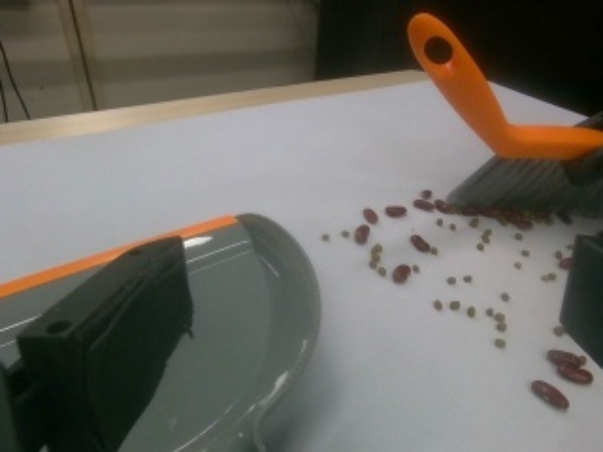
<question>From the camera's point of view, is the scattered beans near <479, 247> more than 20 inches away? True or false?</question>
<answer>False</answer>
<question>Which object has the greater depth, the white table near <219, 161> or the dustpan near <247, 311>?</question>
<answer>The white table</answer>
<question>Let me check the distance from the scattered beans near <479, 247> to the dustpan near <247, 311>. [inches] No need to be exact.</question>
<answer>About 6 inches</answer>
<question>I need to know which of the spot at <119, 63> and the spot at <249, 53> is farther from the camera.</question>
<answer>The spot at <249, 53></answer>
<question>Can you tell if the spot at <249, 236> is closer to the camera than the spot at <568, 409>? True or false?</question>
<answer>False</answer>
